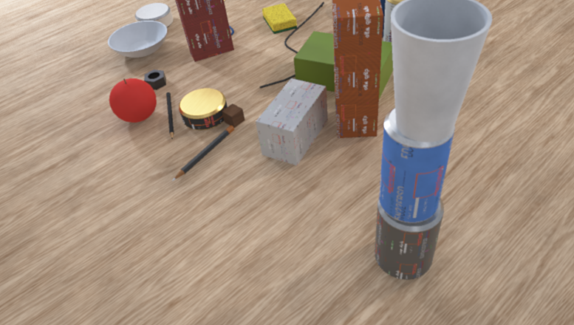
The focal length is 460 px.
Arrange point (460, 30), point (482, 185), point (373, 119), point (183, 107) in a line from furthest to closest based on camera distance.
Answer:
point (183, 107) → point (373, 119) → point (482, 185) → point (460, 30)

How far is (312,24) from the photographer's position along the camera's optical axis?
1037mm

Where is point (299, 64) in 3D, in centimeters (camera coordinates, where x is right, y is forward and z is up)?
(2.3, 84.4, 18.1)

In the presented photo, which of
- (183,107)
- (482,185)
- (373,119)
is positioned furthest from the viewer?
(183,107)

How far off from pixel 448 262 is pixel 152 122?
0.56 metres

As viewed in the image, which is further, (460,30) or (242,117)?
(242,117)

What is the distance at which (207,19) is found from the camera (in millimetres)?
924

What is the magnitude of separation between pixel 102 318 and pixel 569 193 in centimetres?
65.1

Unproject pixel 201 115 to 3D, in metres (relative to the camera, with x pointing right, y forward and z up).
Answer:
(-0.148, 0.791, 0.081)

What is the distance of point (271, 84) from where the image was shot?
2.911 feet

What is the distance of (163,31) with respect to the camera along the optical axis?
103.0 cm

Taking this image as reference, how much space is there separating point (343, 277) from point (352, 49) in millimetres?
313

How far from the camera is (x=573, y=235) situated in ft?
1.95

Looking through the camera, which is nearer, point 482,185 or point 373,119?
point 482,185

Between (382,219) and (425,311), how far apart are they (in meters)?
0.13

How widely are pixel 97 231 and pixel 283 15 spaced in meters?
0.62

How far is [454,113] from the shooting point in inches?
15.45

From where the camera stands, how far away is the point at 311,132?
0.75 m

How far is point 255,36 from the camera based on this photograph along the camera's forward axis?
1025 millimetres

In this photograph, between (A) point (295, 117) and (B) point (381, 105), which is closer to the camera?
(A) point (295, 117)

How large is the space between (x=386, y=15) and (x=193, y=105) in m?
0.40

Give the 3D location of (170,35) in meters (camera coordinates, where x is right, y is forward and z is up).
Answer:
(-0.272, 1.068, 0.297)

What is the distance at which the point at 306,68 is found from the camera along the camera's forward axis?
84.3 centimetres
